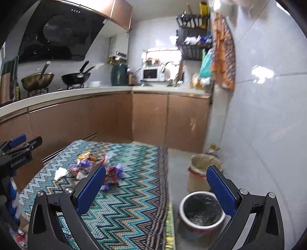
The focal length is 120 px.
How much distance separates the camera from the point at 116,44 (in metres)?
1.367

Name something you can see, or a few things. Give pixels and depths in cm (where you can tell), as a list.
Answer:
- wrappers [90,165]: 39.1 cm
- white tiled wall [259,125]
- dark liner [201,213]: 56.6 cm
- tan bin [203,169]
- tissue [60,173]: 34.8 cm

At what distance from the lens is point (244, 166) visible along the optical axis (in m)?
0.427

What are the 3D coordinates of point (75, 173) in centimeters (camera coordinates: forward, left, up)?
(35.6, 30.9, -16.3)

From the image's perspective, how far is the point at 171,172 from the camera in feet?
3.746

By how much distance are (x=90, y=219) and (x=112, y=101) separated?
1021 mm

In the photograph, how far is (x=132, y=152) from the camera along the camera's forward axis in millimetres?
589

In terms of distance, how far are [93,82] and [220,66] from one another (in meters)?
1.337

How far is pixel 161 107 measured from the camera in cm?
130.9

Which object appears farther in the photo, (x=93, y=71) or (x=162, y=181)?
(x=93, y=71)

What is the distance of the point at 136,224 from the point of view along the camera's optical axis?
0.238 metres

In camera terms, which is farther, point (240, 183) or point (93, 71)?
point (93, 71)

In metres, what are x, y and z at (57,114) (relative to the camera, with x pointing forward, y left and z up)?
(0.556, 0.625, 0.104)

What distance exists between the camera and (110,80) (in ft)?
5.485

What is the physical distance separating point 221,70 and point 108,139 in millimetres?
1195

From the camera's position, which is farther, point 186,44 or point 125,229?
point 186,44

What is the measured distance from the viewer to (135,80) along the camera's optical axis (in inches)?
67.37

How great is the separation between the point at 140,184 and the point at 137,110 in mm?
1140
